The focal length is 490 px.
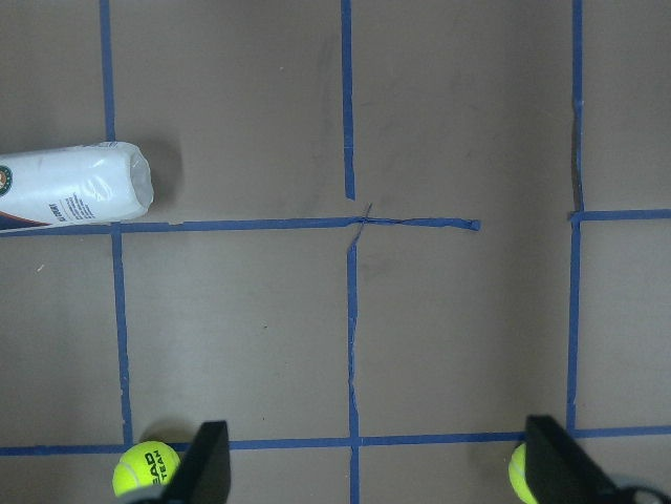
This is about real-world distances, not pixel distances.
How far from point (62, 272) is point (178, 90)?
0.737 ft

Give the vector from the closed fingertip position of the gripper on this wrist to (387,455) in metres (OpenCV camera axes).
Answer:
(0.043, 0.163, 0.373)

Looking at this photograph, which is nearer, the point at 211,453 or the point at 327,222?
the point at 211,453

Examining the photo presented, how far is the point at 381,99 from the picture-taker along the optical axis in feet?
1.635

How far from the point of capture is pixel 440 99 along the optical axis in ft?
1.639

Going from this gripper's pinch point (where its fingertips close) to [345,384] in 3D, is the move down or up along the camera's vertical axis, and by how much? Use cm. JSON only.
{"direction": "down", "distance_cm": 8.4}

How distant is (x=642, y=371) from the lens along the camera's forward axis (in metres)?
0.531

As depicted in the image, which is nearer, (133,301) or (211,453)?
(211,453)

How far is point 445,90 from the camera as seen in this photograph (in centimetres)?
49.9

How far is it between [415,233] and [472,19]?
224 millimetres

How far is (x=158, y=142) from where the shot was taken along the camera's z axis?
499 mm

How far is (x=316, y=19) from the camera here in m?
0.490

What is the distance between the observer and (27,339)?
0.514m

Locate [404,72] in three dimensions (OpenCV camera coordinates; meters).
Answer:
(0.069, -0.184, 0.496)

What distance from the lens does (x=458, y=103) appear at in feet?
1.641

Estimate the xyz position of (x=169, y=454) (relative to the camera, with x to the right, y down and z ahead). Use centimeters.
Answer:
(-17.0, 20.3, 49.2)

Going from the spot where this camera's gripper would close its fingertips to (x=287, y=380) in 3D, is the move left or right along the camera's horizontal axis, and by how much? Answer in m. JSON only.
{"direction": "left", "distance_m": 0.065}

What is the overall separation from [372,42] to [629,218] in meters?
0.327

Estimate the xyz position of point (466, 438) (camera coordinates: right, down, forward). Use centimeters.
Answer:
(14.2, 20.2, 53.4)

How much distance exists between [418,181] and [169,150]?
25.9 centimetres

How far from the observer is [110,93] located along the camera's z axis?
1.618 ft

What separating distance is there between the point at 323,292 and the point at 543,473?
390 millimetres

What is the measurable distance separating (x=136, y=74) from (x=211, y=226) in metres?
0.170

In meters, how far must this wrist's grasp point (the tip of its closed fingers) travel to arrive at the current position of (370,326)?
0.361
